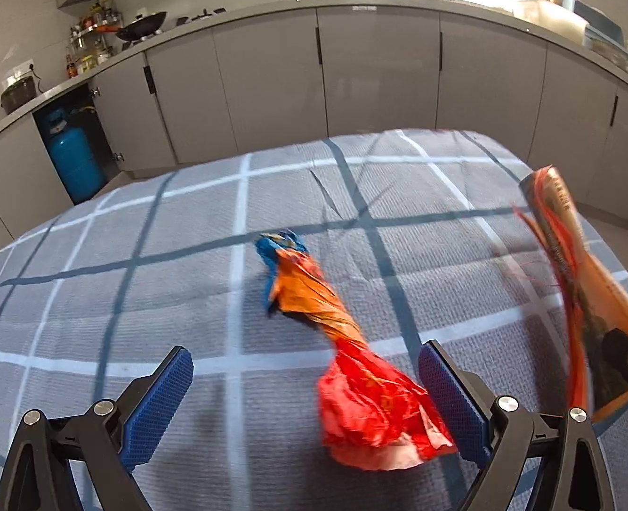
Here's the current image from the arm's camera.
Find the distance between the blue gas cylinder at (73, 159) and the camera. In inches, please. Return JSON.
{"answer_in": 44.7}
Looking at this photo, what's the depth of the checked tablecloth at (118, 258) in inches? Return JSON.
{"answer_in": 9.1}
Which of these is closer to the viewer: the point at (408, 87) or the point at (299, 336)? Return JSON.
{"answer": "point at (299, 336)"}
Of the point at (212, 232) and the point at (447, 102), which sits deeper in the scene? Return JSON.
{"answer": "point at (447, 102)"}
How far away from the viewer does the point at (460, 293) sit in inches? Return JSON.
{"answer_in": 7.0}
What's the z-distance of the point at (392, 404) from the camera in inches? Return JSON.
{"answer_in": 4.4}
